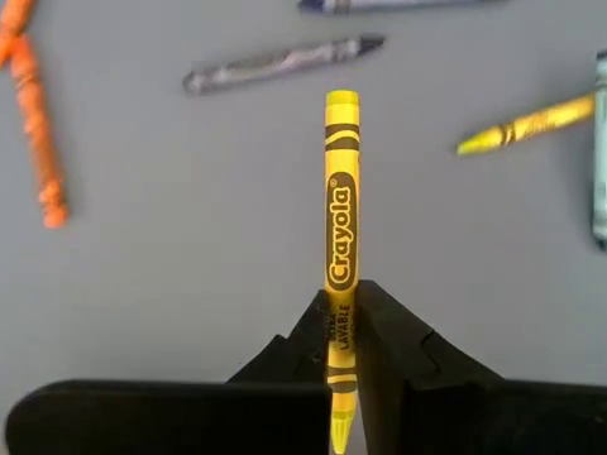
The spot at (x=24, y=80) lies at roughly 0.19m from the camera.
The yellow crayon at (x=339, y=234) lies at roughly 0.10m from the camera.
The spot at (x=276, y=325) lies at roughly 0.22m from the camera.
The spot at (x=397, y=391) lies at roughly 0.06m from the camera.
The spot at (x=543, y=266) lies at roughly 0.20m from the camera.
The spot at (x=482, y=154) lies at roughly 0.19m from the camera.
